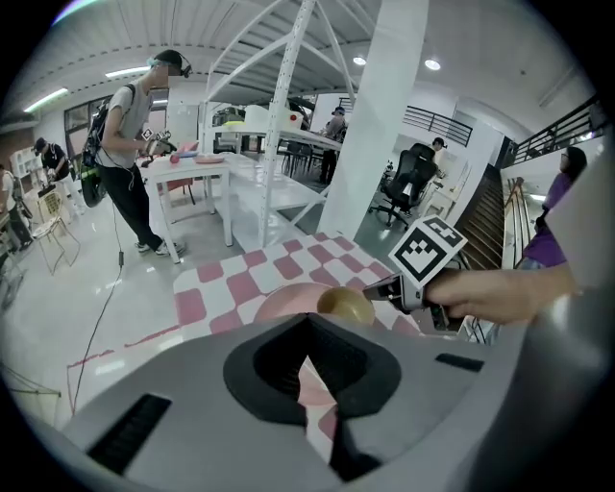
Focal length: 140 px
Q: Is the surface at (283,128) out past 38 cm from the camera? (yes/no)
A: yes
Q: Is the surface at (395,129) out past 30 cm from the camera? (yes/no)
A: yes
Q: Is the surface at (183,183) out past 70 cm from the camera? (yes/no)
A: yes
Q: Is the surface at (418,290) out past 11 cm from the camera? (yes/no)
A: yes
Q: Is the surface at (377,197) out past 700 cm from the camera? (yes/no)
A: no
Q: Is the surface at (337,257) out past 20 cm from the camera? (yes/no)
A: yes
